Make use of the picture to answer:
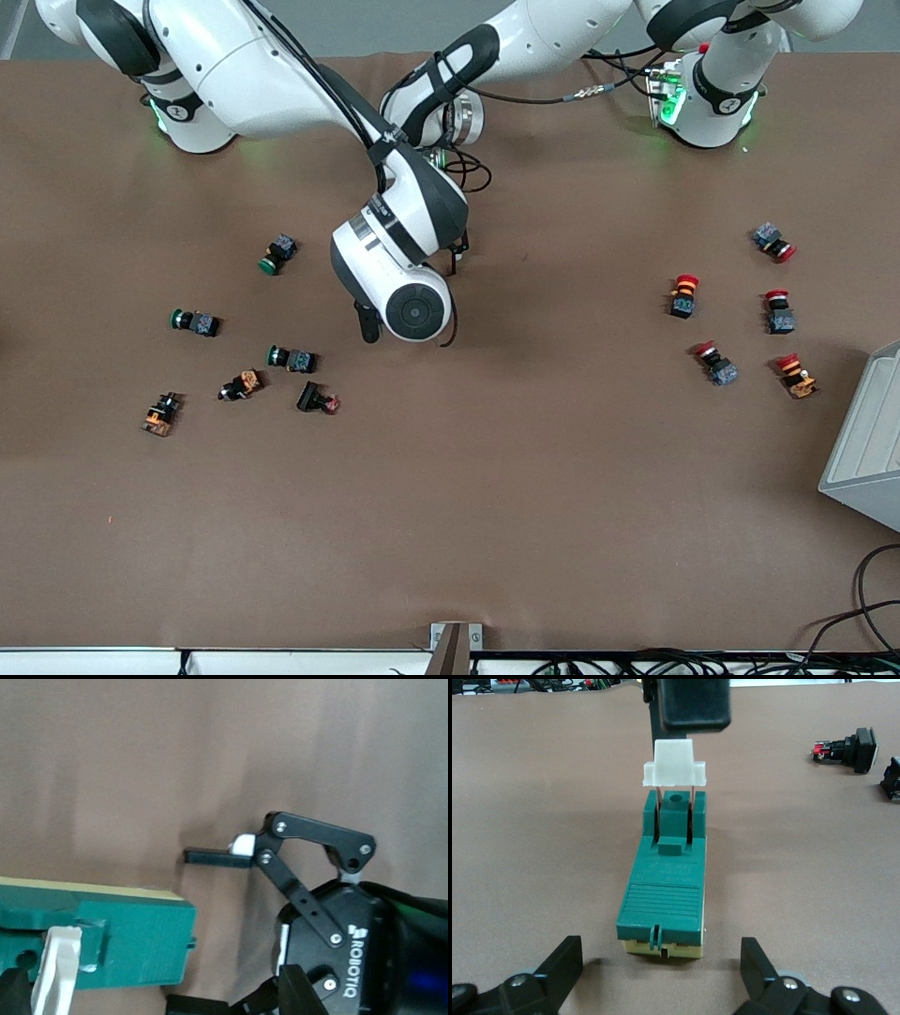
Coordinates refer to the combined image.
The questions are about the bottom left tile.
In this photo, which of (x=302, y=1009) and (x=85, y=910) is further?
(x=85, y=910)

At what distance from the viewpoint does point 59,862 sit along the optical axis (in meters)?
0.210

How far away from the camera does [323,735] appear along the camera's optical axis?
1.007 feet

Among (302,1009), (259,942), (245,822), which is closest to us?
(302,1009)

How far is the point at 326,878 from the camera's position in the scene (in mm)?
337

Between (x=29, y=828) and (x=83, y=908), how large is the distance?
49mm

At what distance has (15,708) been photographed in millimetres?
184

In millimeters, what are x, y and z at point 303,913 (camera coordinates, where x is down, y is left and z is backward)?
(33, -39, -218)

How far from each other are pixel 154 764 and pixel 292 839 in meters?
0.123

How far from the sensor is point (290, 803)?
0.300m

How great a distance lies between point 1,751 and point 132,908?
0.097 m

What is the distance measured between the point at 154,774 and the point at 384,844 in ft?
0.748

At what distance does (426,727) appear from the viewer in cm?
38.1

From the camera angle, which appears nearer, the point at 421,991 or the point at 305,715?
the point at 421,991

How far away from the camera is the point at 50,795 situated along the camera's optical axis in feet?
0.661

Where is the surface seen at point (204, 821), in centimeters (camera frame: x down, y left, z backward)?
(-1.6, 1.2, -25.9)

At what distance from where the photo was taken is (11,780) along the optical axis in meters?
0.189
